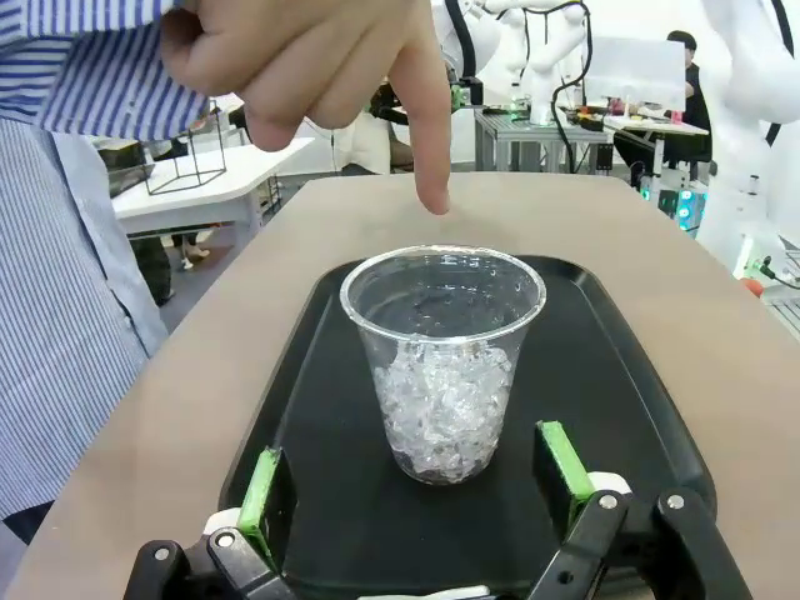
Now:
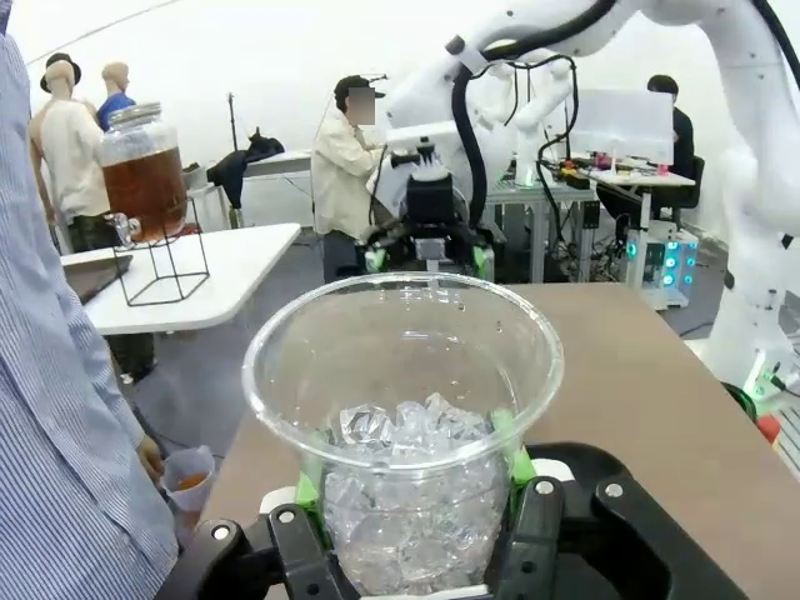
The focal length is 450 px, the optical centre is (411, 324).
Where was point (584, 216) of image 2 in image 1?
[597, 158]
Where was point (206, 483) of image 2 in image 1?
hidden
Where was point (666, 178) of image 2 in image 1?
[680, 126]
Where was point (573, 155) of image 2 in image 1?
[589, 104]
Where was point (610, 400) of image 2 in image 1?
[588, 242]
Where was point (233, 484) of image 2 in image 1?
[228, 285]
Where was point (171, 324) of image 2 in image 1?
[187, 201]
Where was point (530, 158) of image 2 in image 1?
[545, 99]
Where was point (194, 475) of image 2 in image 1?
hidden
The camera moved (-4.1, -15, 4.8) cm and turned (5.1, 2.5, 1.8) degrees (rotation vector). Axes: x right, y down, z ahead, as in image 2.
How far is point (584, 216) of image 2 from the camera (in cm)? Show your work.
Same point in image 1: (597, 158)
Lens distortion: too large to triangulate
Depth by eye ≈ 225.2 cm
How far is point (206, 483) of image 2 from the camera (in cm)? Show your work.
Same point in image 1: hidden, so can't triangulate
Depth by eye ≈ 118.7 cm
